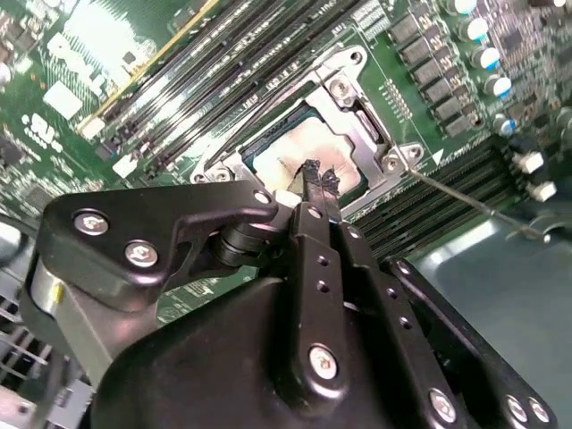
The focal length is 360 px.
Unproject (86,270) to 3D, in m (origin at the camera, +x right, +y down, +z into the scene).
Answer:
(-0.038, 0.011, 0.067)

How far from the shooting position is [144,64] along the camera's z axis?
15.2cm

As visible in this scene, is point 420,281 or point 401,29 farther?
point 401,29

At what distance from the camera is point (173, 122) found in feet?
0.537

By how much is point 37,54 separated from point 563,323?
0.248 metres

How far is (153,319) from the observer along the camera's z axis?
0.236 feet

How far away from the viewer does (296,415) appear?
0.194 ft

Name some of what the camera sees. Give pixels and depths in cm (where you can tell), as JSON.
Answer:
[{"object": "thin wire locking lever", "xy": [453, 193]}, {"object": "cpu", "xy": [291, 152], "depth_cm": 16.8}]

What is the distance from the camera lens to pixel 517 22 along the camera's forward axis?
5.84 inches

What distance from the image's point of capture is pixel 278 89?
0.158 meters

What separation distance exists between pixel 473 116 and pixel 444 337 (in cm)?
11.7

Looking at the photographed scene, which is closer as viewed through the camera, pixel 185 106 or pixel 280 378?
pixel 280 378

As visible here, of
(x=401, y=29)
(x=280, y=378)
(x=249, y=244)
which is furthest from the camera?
(x=401, y=29)

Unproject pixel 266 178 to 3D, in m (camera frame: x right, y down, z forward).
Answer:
(-0.009, -0.017, 0.175)

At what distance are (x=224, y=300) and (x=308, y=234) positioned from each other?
38mm

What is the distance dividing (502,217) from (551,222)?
23 mm

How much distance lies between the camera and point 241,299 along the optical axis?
77 mm

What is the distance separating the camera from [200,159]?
0.575 ft
